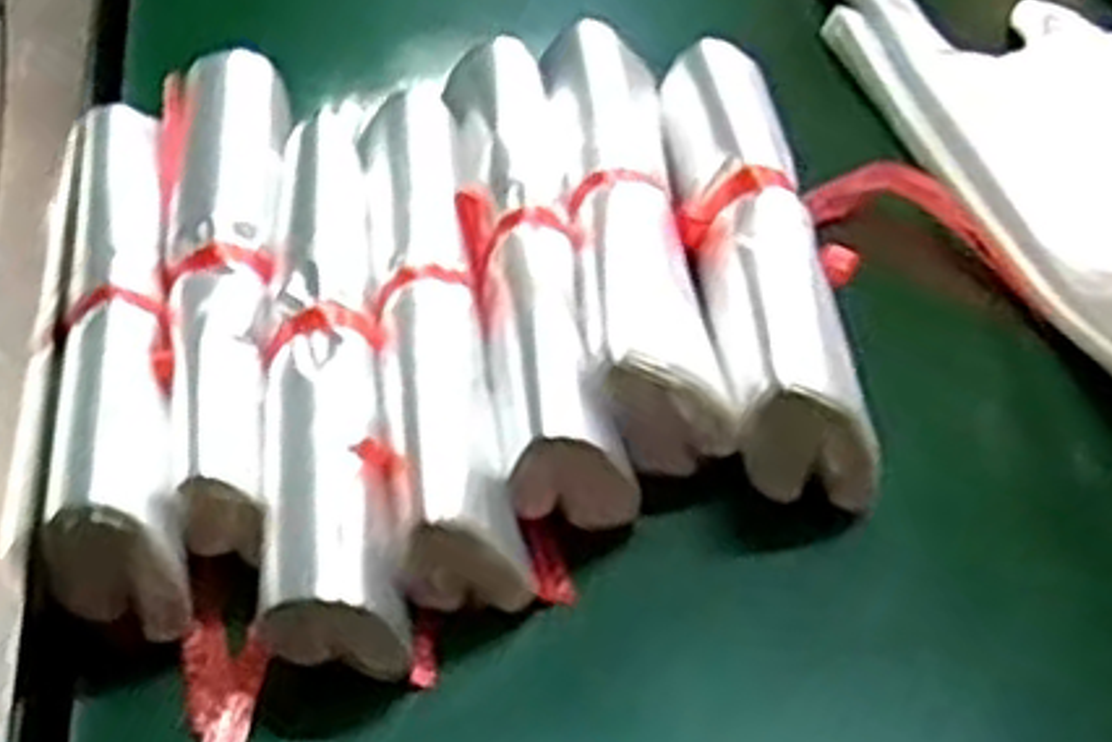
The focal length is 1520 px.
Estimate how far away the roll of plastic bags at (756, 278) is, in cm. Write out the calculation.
Opposite edges: (706, 38), (833, 509)
Physical span: about 19.1 cm
Span in pixels = sqrt((833 - 706)^2 + (509 - 38)^2) = 488 px
Distance = focal length * physical span / span in pixels = 1520 * 19.1 / 488 = 59.5 cm
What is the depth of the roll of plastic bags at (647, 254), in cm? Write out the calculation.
Opposite edges: (578, 21), (687, 476)
Physical span: about 18.6 cm
Span in pixels = sqrt((687 - 578)^2 + (476 - 21)^2) = 468 px
Distance = focal length * physical span / span in pixels = 1520 * 18.6 / 468 = 60.4 cm
